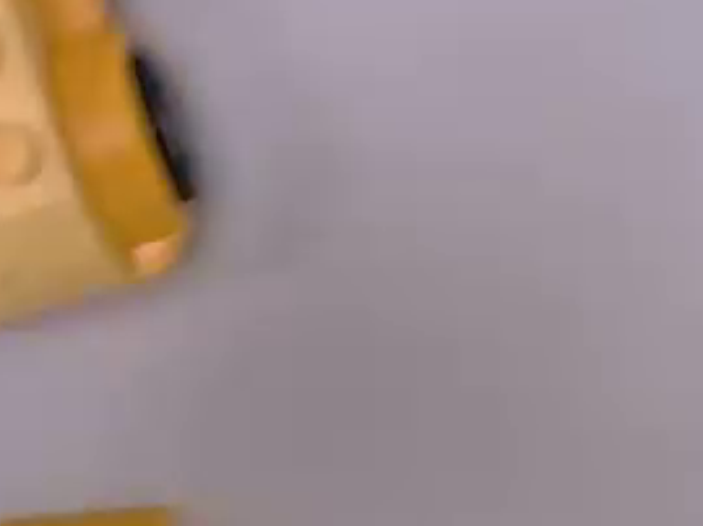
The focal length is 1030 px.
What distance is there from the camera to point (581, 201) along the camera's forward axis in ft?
0.61

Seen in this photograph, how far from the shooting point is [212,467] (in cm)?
18.9

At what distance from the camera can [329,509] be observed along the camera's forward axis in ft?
0.62

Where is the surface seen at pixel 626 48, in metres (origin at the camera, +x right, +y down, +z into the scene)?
(0.049, -0.038, 0.182)

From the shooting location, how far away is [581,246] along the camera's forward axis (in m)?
0.19

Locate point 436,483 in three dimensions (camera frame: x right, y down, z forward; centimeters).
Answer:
(1.6, 4.2, 19.0)

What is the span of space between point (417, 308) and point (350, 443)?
0.03 m

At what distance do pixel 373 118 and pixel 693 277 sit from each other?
6.6 centimetres

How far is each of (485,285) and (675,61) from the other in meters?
0.05

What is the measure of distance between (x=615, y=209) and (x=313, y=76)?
0.193 ft

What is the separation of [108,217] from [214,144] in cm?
3.2

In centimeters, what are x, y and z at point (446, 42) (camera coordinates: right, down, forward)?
(1.7, -3.8, 18.2)

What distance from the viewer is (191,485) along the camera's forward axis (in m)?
0.19

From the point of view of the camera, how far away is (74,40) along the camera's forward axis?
151 mm

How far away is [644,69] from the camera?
182 mm

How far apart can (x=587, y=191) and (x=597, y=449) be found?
1.93 inches

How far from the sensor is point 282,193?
18.4 cm

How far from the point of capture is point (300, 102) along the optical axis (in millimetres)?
182
